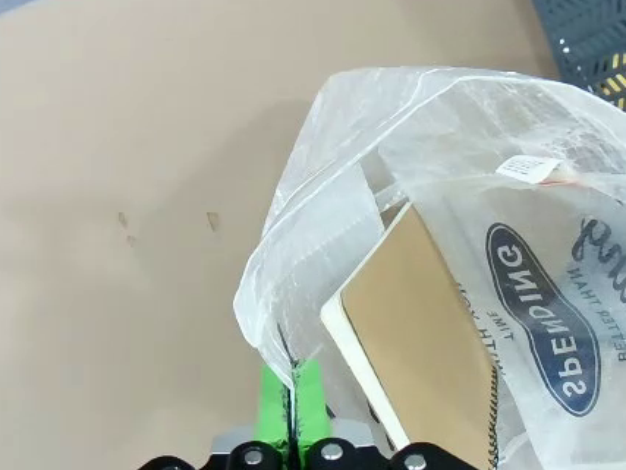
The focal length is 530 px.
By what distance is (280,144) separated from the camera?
350 millimetres

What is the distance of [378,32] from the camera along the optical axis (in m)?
0.364

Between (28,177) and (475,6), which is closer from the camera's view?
(28,177)

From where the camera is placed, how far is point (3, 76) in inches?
12.27

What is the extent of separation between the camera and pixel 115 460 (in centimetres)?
32.2

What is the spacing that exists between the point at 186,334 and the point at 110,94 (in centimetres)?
16.7

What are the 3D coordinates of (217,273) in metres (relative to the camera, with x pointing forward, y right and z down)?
(0.340, -0.062, 0.024)

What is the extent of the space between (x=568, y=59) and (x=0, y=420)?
0.497 meters

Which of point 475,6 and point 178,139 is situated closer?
point 178,139

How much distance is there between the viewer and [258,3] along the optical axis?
348mm

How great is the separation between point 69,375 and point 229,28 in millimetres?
257

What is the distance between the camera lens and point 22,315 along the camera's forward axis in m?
0.313

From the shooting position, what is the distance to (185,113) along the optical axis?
33.7 cm

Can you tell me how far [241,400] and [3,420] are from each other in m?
0.169

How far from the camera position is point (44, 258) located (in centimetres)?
31.7

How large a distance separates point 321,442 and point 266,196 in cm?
25.2

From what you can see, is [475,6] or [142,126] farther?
[475,6]

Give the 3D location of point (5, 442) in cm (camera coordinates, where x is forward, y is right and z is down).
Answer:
(30.6, -21.5, 14.2)

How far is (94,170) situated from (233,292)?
4.79 inches

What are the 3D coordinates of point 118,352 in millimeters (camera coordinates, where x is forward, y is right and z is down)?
(325, -127, 76)

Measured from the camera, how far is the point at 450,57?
0.375 metres
